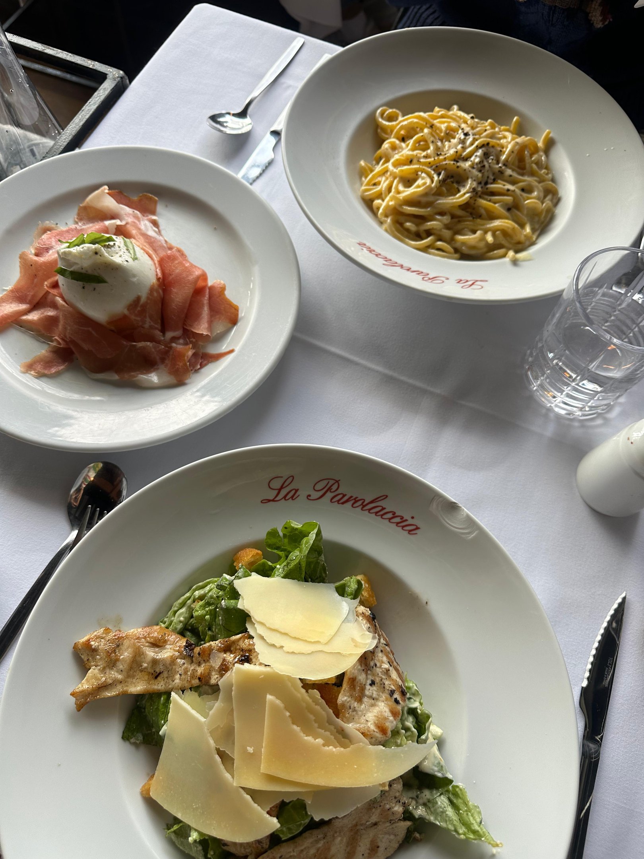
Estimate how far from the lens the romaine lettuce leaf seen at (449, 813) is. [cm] 41.5
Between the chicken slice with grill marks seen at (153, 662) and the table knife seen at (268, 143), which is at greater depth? table knife
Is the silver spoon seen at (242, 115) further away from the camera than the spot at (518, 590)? yep
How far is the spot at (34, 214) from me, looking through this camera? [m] 0.605
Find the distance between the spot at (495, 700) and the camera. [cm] 44.2
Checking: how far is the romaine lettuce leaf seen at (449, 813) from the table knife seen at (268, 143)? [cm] 53.9
